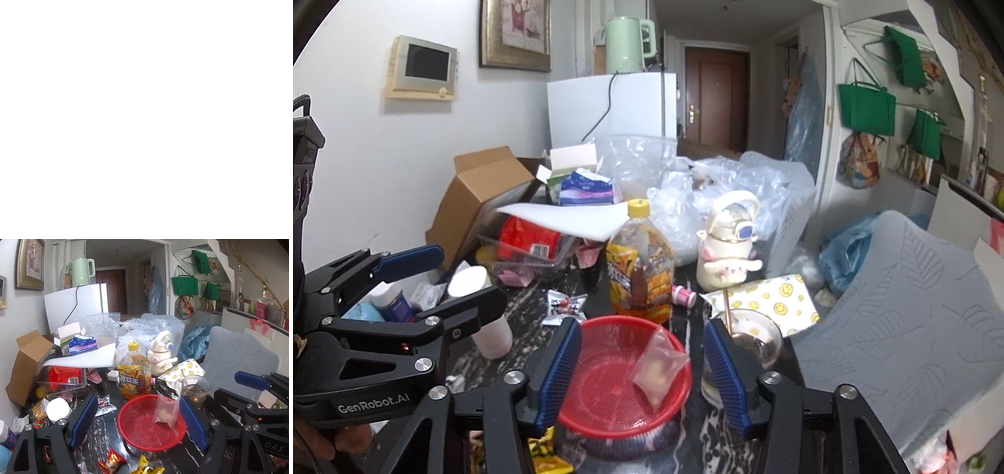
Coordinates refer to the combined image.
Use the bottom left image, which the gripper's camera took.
Pick the farther one: the red packet at 111,462 or the iced-tea bottle at 134,371.

iced-tea bottle

Please identify which of the red basket at 137,431 and the spot at 143,283 is nearest the camera.

red basket at 137,431

How long would a straight line from the red basket at 137,431 to the red packet at 111,462 be in cm?

12.5

What's the depth of the spot at 190,314 in this frame in cm?

196.6

Between the spot at 168,419 and the spot at 187,268, which is further from where the shot was taken?

spot at 187,268

Tell me how far into the scene the spot at 132,449 sits, measured from the camera. I need it in cm.

26.5

How much further away from here is the spot at 180,306 than the spot at 109,457 in cm?

169.7

